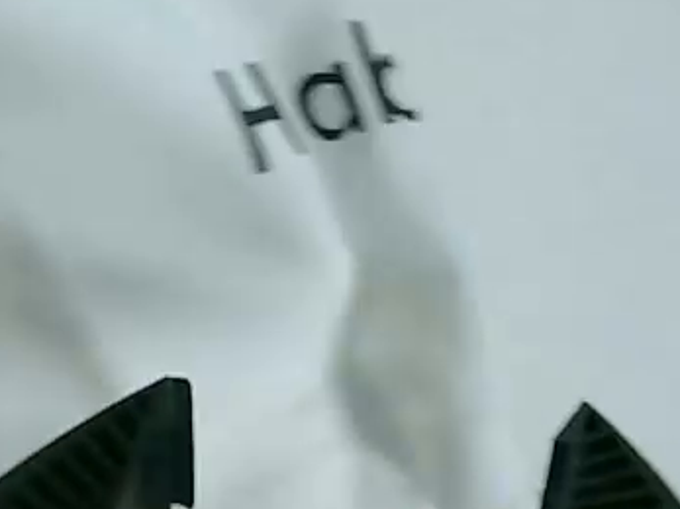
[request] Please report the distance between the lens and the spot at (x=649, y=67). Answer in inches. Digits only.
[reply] 9.8
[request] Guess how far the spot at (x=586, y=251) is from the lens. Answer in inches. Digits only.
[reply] 9.7
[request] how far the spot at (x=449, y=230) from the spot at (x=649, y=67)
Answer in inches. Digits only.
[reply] 2.8
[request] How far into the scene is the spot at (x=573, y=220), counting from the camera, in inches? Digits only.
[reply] 9.6
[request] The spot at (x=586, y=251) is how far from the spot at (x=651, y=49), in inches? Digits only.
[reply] 2.2
